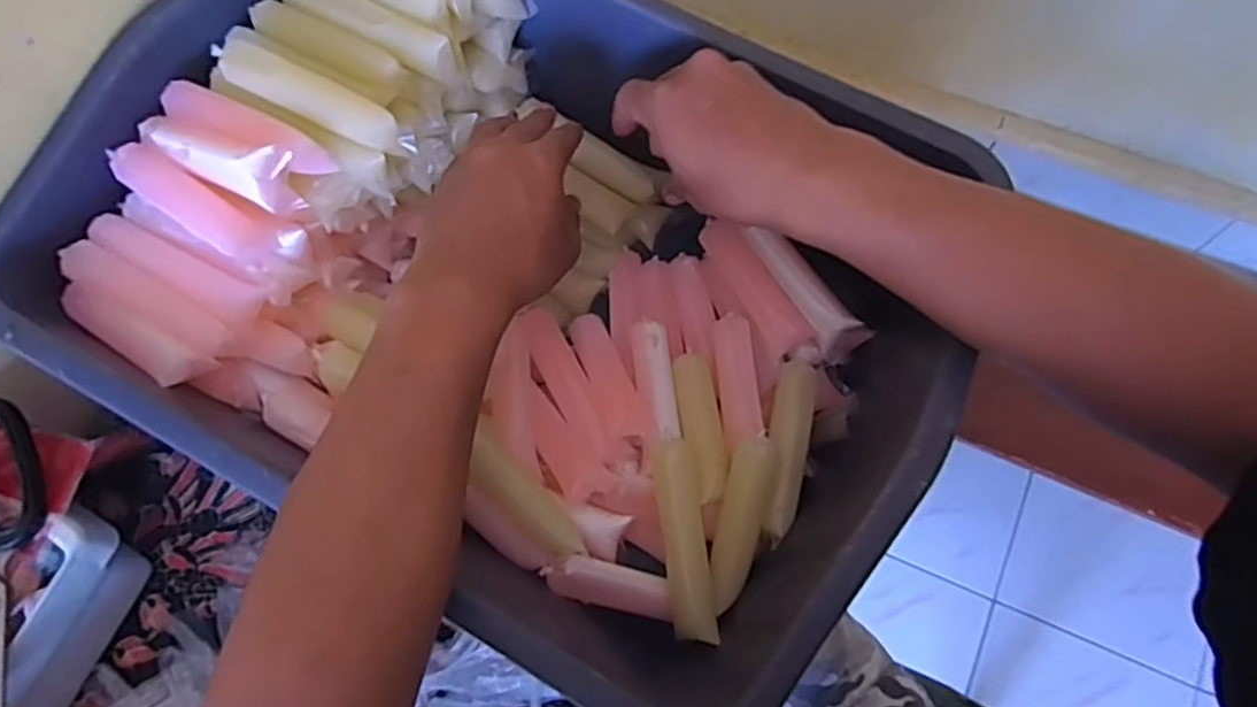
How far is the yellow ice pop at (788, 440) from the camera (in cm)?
45.8
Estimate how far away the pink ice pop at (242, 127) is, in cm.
41.5
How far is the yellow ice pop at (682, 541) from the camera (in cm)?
42.9
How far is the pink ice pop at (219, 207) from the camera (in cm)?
42.2
